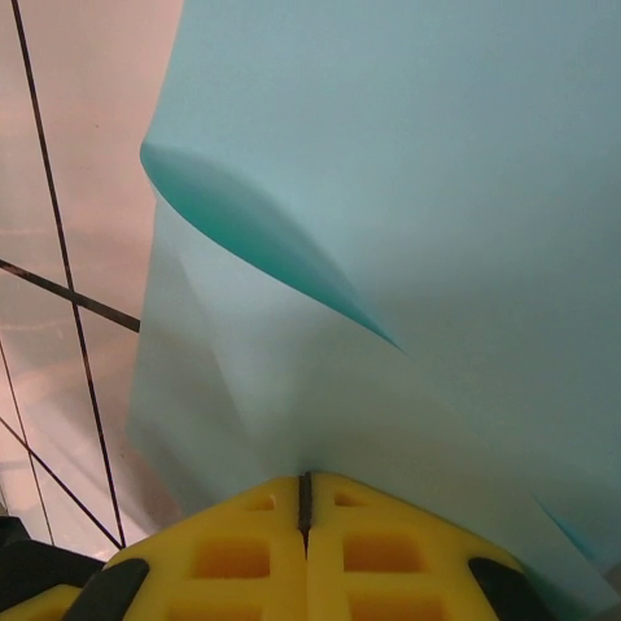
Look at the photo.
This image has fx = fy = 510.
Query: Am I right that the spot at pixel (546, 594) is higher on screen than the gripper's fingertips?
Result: No.
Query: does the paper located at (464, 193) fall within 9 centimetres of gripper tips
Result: Yes.
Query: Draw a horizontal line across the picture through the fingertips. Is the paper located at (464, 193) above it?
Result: Yes.
